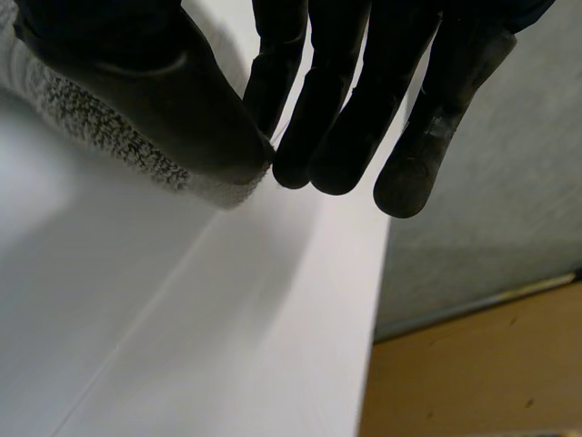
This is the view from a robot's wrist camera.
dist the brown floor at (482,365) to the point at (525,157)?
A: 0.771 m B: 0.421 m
B
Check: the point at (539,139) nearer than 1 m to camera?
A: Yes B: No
A
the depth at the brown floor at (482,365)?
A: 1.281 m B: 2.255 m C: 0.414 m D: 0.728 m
D
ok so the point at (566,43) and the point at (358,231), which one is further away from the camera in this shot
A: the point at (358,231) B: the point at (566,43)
B
